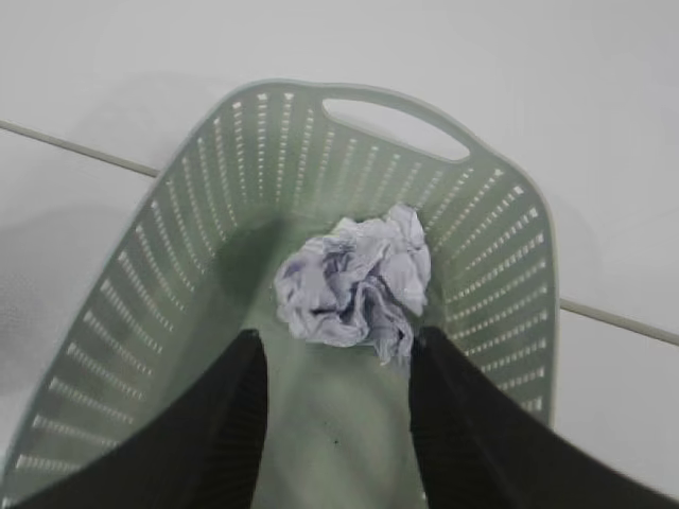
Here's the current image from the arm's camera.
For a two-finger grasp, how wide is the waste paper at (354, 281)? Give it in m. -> The breadth of the waste paper at (354, 281) is about 0.066 m.
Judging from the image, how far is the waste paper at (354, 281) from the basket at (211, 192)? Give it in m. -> Straight-line distance, the waste paper at (354, 281) to the basket at (211, 192): 0.076 m.
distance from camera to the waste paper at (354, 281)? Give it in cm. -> Looking through the camera, the waste paper at (354, 281) is about 23.7 cm away.
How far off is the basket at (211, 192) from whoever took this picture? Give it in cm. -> The basket at (211, 192) appears at a camera distance of 23.6 cm.
